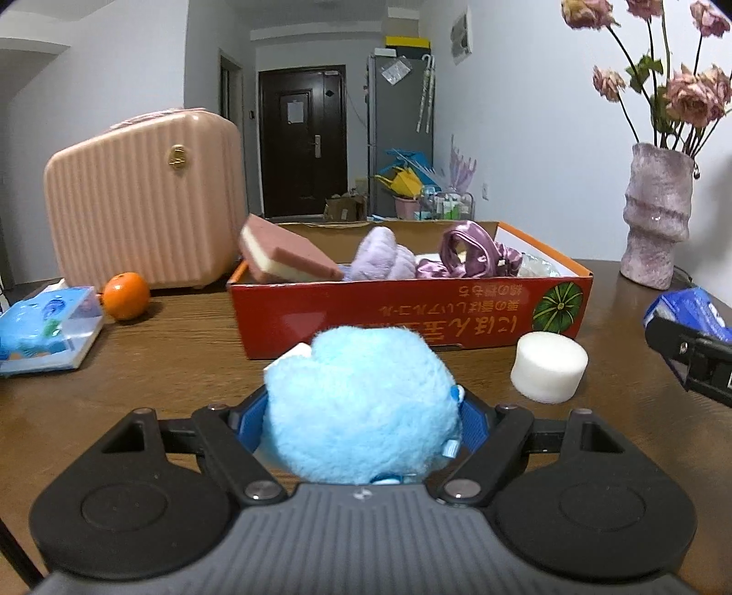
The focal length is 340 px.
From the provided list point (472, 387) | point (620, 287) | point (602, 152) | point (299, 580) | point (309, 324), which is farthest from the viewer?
point (602, 152)

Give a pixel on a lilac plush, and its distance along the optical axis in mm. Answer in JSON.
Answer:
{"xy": [382, 256], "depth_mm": 305}

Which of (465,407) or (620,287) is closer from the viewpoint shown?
(465,407)

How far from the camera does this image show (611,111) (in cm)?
67.5

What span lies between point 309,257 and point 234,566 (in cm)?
25.1

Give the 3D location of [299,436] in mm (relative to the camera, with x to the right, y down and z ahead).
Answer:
(-23, 45, 112)

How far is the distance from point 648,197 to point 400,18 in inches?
143.43

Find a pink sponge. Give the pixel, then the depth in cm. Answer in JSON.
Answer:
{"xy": [288, 256], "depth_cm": 25.4}

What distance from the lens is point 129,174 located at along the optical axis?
33.5 centimetres

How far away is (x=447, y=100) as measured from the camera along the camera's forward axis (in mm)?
2209

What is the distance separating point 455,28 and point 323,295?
7.841 ft

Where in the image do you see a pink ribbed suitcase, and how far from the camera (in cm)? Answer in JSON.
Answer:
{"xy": [147, 197], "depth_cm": 35.2}

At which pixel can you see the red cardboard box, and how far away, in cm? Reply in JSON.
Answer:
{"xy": [403, 316], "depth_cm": 27.5}

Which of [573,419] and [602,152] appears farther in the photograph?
[602,152]

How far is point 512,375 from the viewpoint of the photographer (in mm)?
257

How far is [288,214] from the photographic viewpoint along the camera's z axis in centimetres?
470.4

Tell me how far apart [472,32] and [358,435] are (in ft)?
7.473

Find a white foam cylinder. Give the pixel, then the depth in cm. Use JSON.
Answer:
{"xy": [549, 366], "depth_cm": 22.0}

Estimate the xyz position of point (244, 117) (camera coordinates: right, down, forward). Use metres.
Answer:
(-1.448, -2.275, 3.500)

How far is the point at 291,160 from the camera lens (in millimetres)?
4354

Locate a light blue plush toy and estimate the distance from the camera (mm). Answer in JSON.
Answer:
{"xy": [362, 403], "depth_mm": 116}

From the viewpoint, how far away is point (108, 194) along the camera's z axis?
341mm

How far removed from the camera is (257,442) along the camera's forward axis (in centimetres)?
11.2
